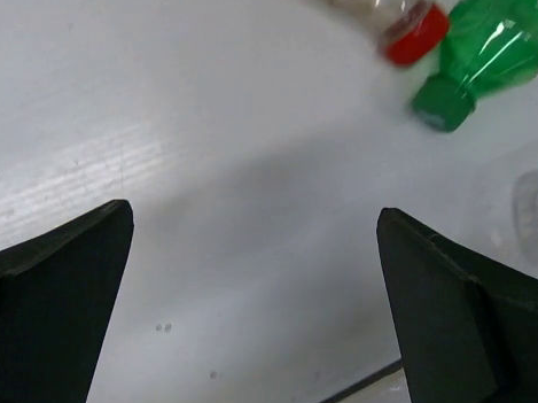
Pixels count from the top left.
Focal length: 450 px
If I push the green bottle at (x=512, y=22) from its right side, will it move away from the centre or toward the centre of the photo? toward the centre
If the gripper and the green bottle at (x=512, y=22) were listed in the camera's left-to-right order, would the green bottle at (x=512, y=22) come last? yes
